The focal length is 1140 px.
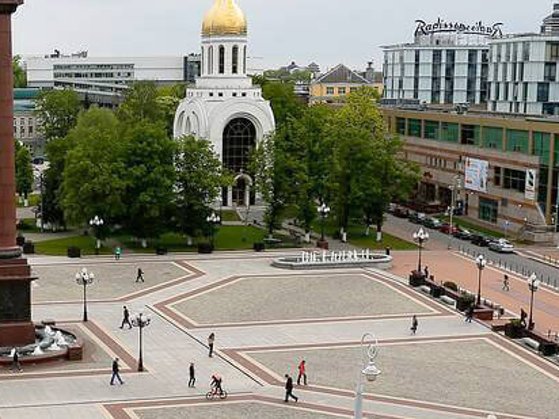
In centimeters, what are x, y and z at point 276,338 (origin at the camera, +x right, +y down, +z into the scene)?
(-17, 585, 5207)

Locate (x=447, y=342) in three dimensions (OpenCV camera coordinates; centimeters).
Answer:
(734, 599, 5260)

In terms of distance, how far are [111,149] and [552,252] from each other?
100 ft

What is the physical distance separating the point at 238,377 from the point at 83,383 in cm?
612

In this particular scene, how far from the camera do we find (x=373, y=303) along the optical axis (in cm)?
6044

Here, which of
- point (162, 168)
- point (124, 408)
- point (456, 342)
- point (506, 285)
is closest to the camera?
point (124, 408)

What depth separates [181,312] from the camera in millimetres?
56735

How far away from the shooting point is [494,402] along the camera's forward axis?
4327cm

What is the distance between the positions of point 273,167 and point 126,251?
41.6ft

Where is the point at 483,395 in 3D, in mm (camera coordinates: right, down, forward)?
(7503, 6991, 44124)

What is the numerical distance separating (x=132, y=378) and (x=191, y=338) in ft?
25.8

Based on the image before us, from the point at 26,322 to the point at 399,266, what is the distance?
31.1 meters

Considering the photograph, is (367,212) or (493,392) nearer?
(493,392)

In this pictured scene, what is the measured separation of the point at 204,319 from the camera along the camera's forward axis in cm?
5544

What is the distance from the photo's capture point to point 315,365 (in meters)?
47.4

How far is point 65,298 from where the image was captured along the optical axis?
5887 cm

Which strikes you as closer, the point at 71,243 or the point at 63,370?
the point at 63,370

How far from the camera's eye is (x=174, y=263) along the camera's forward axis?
232 ft

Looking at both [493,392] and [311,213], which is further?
[311,213]

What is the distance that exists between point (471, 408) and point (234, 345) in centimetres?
1214

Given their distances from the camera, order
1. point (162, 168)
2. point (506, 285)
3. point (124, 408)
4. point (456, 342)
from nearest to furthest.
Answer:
point (124, 408), point (456, 342), point (506, 285), point (162, 168)

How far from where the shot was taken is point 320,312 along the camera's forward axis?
57.8 m

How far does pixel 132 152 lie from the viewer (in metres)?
76.5
